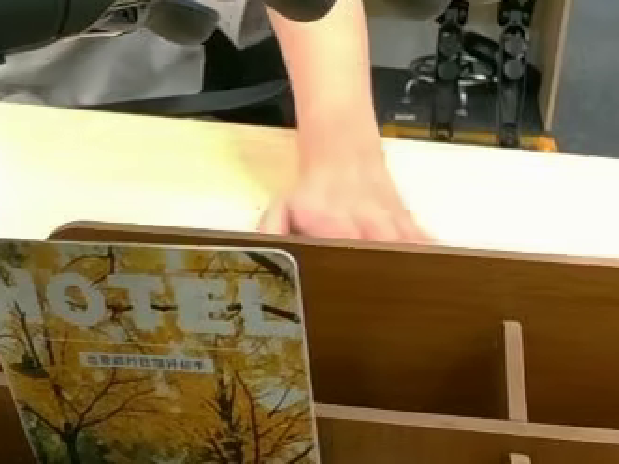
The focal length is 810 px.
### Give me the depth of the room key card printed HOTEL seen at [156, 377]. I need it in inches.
Somewhere near 4.9 in.

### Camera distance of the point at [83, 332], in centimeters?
Approximately 12.2 cm.

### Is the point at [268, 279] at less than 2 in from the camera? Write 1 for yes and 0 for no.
0

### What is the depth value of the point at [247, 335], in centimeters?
The depth is 11.7 cm.

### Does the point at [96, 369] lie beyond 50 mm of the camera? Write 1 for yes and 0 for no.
1

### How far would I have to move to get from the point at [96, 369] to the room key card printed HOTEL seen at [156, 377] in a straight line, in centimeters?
Roughly 1.0 cm in a straight line.

